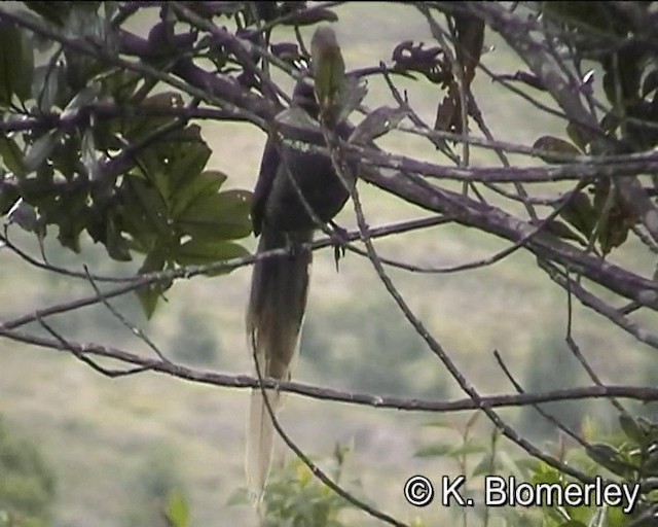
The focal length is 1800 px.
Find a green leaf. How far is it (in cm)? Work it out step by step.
Location: (327, 71)
Edge pixels: (324, 26), (331, 125)
Span in the image = sqrt((331 - 324)^2 + (125 - 26)^2) = 99 px
True span: about 14.8 cm
Depth = focal length * true span / span in the image = 1800 * 14.8 / 99 = 269.1 cm
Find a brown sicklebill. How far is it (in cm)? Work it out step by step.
Location: (292, 266)
Edge pixels: (252, 491), (311, 83)
Span in the image = sqrt((311 - 252)^2 + (491 - 83)^2) = 412 px
True span: about 89.1 cm
Depth = focal length * true span / span in the image = 1800 * 89.1 / 412 = 389.3 cm
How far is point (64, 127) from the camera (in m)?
3.125
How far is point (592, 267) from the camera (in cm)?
274.2
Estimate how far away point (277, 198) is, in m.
3.751
